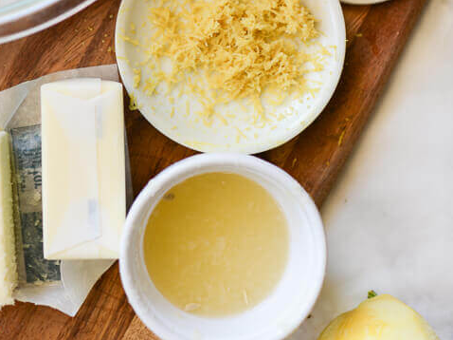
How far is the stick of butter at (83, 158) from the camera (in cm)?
57.1
